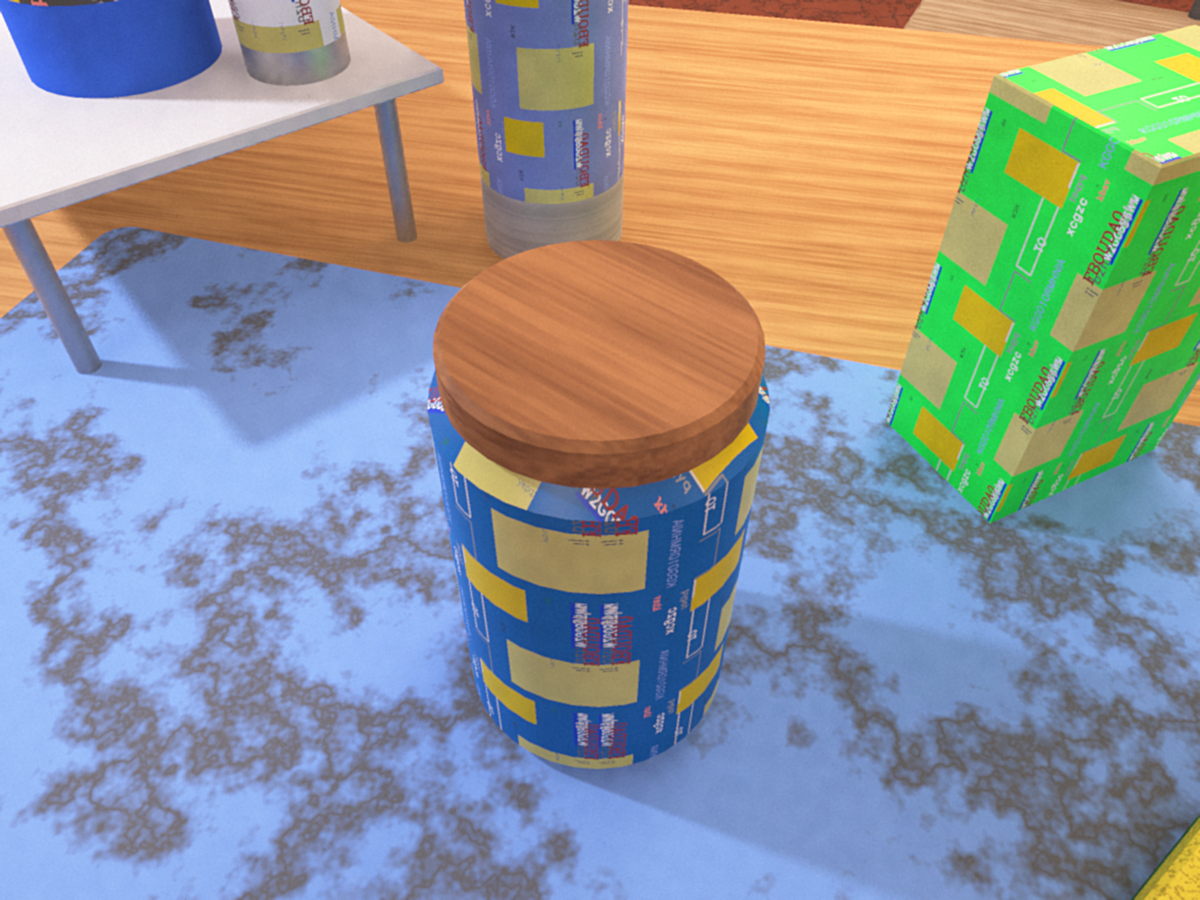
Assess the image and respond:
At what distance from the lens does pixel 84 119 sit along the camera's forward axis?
404 mm

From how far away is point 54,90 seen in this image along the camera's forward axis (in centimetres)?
41.9

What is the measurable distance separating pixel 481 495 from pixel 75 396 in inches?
11.74

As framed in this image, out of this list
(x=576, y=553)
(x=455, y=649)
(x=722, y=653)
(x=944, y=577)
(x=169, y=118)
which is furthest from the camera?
(x=169, y=118)

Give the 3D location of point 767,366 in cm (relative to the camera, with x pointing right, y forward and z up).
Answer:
(7.9, 44.0, 4.0)

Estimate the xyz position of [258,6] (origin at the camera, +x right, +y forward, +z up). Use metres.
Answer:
(-0.148, 0.403, 0.192)

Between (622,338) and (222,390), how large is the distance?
273mm

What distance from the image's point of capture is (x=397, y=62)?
44.6 centimetres

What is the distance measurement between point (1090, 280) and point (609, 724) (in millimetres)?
204

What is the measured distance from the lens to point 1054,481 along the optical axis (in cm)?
37.5

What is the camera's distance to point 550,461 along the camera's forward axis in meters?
0.200

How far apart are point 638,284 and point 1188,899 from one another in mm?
218

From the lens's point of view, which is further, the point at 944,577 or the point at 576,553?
the point at 944,577

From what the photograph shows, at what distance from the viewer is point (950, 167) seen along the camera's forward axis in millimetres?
572

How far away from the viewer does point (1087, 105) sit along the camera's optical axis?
28.6cm

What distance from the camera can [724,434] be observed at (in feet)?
0.684

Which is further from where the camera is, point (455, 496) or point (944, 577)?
point (944, 577)
